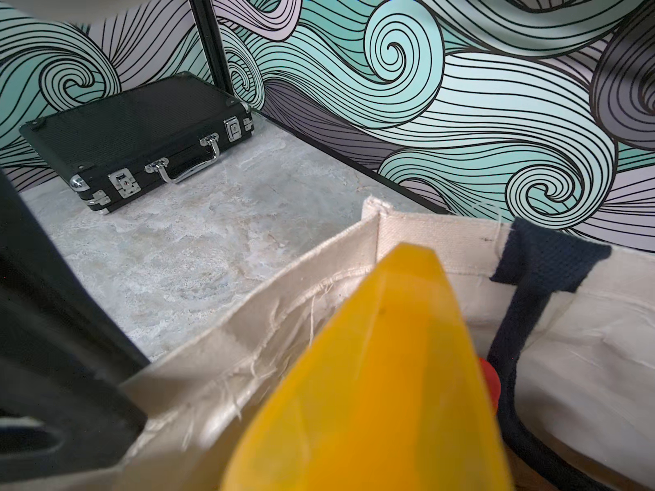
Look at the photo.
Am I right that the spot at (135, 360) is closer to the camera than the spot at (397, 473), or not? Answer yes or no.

no

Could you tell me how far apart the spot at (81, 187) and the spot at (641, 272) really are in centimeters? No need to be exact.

58 cm

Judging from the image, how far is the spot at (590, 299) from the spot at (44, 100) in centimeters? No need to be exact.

76 cm

